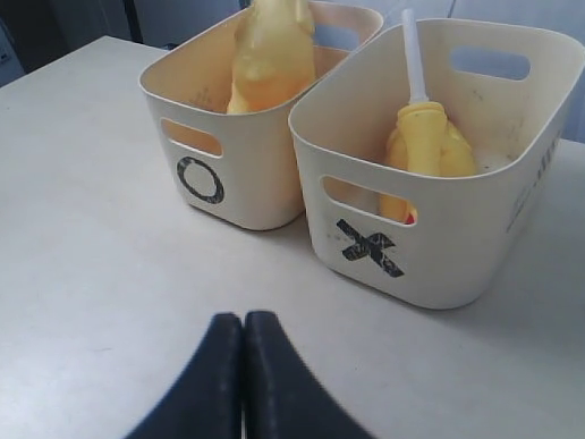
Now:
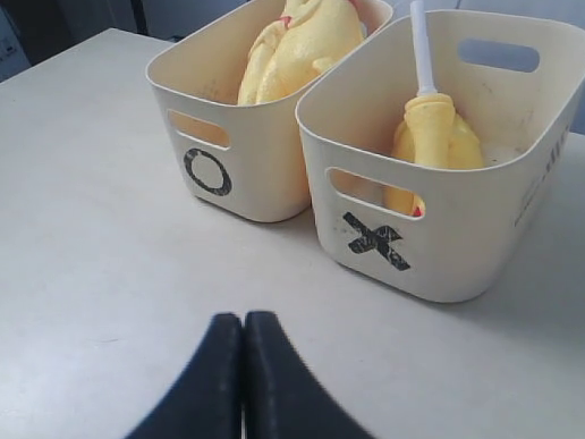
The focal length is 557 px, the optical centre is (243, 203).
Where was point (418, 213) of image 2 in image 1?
[411, 221]
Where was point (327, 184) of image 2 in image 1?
[320, 191]
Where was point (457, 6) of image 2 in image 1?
[449, 14]
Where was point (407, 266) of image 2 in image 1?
[400, 272]
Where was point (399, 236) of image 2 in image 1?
[392, 243]
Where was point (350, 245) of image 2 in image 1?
[344, 252]
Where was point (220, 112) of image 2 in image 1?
[213, 121]
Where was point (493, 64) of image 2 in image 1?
[484, 71]
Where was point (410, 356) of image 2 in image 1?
[404, 363]
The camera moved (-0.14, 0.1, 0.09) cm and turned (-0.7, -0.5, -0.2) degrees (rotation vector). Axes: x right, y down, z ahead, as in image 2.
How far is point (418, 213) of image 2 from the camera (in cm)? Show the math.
Same point in image 1: (411, 221)
Lens distortion: small
Corrected for the turn = (411, 221) rotated by (0.7, 0.5, 0.2) degrees = (416, 215)
Disparity in x = 416 - 418 = -2 px, too small to triangulate
Depth by eye ≈ 41.2 cm
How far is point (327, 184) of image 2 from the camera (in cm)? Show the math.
Same point in image 1: (320, 191)
Lens distortion: small
Corrected for the turn = (320, 191) rotated by (0.7, 0.5, 0.2) degrees = (325, 184)
Disparity in x = 325 - 327 = -2 px, too small to triangulate
Depth by eye ≈ 43.4 cm
